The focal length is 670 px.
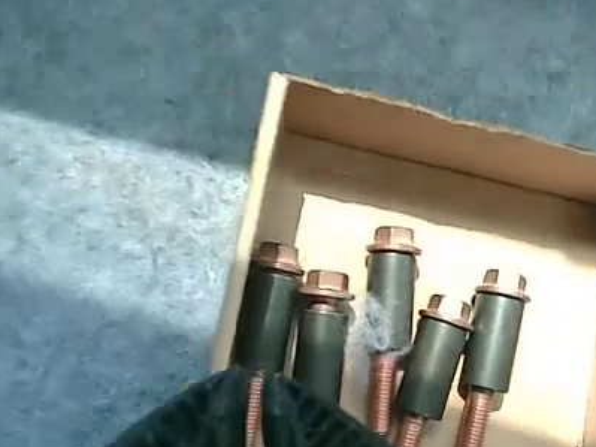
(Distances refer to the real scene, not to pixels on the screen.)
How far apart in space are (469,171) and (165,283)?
126 millimetres

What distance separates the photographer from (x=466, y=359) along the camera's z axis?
0.247m

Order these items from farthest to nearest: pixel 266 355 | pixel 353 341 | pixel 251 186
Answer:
1. pixel 353 341
2. pixel 266 355
3. pixel 251 186

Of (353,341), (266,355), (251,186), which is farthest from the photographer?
(353,341)

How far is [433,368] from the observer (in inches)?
9.37

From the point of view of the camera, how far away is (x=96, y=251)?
0.246 m

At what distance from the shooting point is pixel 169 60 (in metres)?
0.262

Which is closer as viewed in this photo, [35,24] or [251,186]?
[251,186]

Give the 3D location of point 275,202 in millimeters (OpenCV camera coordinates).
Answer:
(-9, -8, 257)

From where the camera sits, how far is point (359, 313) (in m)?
0.252

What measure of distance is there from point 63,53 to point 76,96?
0.056ft

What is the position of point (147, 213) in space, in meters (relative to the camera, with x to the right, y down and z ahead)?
(-0.056, -0.004, 0.251)

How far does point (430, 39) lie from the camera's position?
27.9 centimetres

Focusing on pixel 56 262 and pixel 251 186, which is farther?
pixel 56 262

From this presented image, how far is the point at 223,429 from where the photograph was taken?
109mm

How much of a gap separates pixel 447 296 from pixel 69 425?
0.143 m

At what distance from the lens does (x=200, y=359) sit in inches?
9.66

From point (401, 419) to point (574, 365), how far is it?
76 mm

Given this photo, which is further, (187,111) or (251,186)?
(187,111)

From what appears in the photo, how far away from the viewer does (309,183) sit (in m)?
0.261

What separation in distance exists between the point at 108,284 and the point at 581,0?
227 mm

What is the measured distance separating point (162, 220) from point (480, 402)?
5.36 inches

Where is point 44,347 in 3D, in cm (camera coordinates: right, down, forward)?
(-9.0, 4.4, 23.9)
